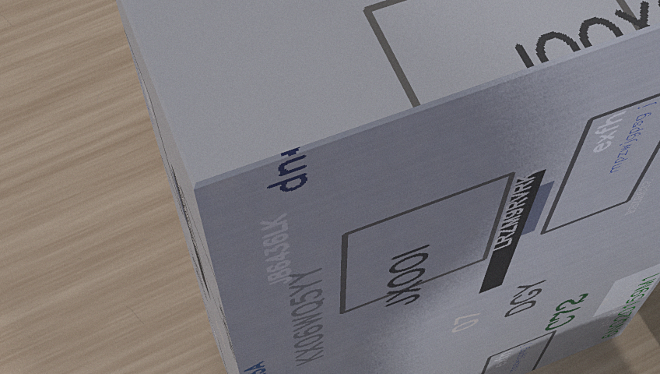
### What's the distance to the surface at (111, 24) from the camera position? Give it in mm.
500 mm

### What's the distance to the surface at (405, 243) from the camera position? Give it in mm.
247 mm

### What's the distance to the surface at (538, 296) from the camera position? Give it in mm.
329 mm

### What's the distance to the surface at (44, 314) from the camera position? Give it in mm.
429 mm

